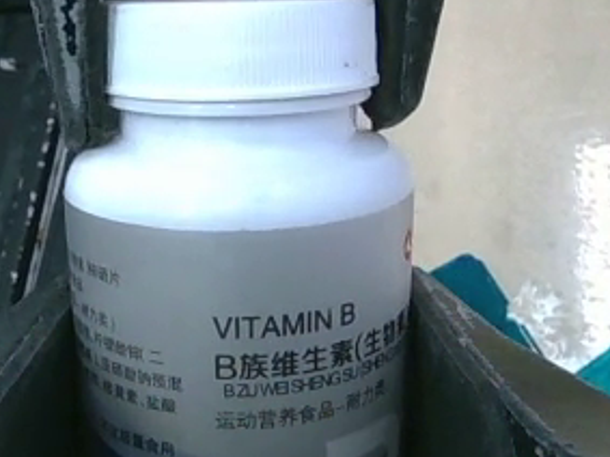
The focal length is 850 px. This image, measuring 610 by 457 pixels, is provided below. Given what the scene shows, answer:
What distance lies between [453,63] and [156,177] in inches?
11.91

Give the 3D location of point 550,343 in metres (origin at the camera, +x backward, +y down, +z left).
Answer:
(-0.328, 0.043, -0.092)

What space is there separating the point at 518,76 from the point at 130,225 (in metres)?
0.304

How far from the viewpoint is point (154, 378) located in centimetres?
10.6

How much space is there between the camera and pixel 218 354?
104 mm

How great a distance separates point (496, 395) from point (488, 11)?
12.94 inches

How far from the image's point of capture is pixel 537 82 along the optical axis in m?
0.373

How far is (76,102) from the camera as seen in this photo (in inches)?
4.21

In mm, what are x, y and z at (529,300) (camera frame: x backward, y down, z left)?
(-336, 28, -86)

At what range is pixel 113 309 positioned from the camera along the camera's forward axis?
10.7cm

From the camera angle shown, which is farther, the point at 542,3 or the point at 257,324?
the point at 542,3

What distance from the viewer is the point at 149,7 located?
101 mm

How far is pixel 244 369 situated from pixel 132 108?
0.035m

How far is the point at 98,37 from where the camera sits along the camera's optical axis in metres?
0.104

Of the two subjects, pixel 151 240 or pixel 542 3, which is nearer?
pixel 151 240

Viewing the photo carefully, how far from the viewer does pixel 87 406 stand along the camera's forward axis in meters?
0.118

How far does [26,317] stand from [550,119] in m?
0.295

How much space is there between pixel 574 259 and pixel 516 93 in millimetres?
80

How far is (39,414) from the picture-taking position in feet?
0.334

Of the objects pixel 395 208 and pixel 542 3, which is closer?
pixel 395 208

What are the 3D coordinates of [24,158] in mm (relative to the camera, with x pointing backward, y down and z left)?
(-404, -34, 136)
